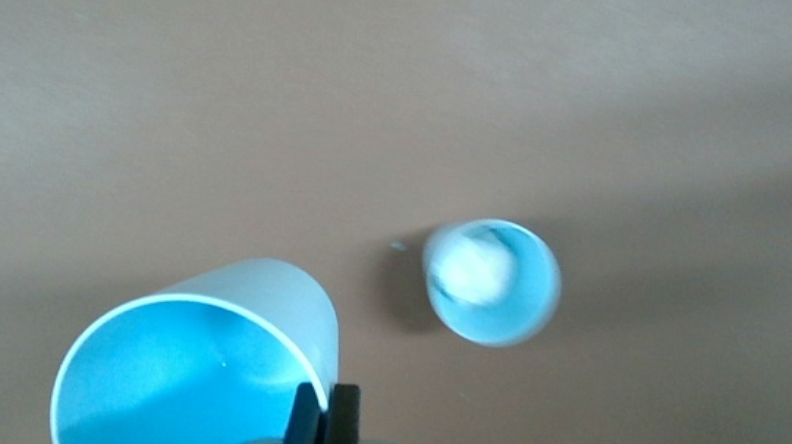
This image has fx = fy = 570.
> Hey, how wide's the standing cup at (493, 280) in metres? Round it.
0.09
> Compare the depth of the held cup at (191, 371) and the standing cup at (493, 280). Which is farther?
standing cup
